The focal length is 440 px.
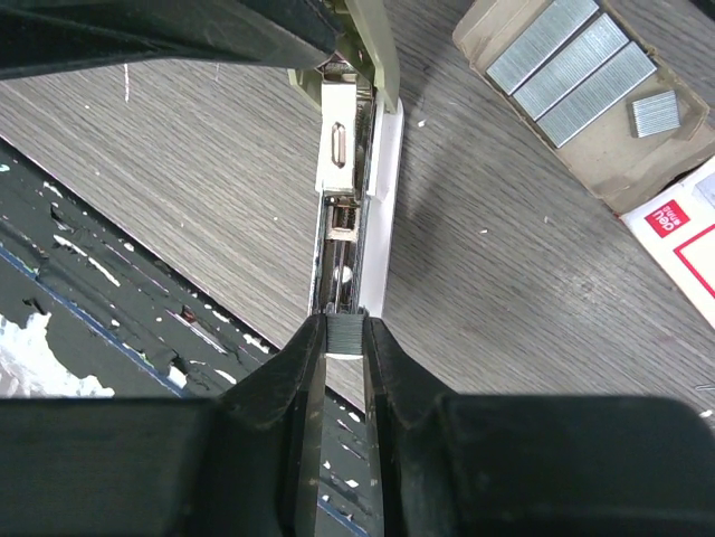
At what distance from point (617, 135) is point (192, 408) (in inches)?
6.56

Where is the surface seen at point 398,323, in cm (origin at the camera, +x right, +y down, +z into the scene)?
(2.1, 2.3, 20.0)

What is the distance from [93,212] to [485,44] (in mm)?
211

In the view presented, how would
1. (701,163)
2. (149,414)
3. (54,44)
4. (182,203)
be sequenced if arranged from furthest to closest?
(182,203), (701,163), (54,44), (149,414)

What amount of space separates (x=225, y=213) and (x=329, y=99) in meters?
0.104

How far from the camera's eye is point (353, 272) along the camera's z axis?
0.154 m

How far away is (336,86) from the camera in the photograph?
125 mm

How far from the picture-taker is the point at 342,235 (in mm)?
154

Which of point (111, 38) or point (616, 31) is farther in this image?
point (616, 31)

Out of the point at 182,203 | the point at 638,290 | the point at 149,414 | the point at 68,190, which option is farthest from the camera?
the point at 68,190

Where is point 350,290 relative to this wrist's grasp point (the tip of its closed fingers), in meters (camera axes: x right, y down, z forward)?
(0.002, -0.012, 0.006)

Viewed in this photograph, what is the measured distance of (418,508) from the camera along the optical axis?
56 mm

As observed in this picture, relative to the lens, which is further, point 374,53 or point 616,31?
point 616,31

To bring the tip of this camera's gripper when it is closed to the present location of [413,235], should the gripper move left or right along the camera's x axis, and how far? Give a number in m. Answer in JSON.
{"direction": "right", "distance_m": 0.029}

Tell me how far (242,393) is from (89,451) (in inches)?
2.02

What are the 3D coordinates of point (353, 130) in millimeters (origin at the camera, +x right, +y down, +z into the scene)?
(1, -42, 128)

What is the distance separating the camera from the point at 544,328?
180 millimetres

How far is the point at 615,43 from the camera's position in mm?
140

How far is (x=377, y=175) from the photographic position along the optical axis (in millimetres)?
147

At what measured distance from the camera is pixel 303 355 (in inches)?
4.13

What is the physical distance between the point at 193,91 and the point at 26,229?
0.471 feet

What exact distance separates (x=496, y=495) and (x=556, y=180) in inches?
6.19

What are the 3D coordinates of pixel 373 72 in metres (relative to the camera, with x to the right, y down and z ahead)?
(0.006, -0.058, 0.125)

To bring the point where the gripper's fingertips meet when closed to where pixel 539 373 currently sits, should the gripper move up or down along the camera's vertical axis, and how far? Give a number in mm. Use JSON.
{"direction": "down", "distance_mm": 24}

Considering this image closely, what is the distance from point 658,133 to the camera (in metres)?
0.147

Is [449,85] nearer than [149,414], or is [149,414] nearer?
[149,414]

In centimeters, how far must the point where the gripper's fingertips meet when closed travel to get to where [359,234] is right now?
3.2
